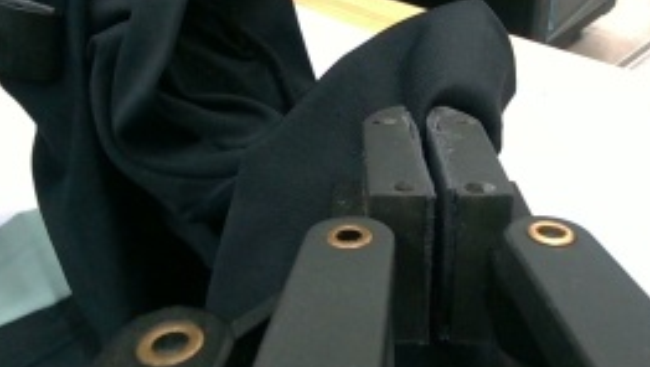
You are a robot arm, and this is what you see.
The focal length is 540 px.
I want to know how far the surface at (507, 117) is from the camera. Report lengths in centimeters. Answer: About 33.2 cm
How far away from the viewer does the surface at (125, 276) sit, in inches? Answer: About 7.9 in
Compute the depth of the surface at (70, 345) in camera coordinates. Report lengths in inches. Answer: About 9.4 in
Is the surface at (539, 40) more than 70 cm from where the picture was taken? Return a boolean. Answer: True
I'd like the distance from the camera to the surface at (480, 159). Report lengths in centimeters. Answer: About 9.3 cm
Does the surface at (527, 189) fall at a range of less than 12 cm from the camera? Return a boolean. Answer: False
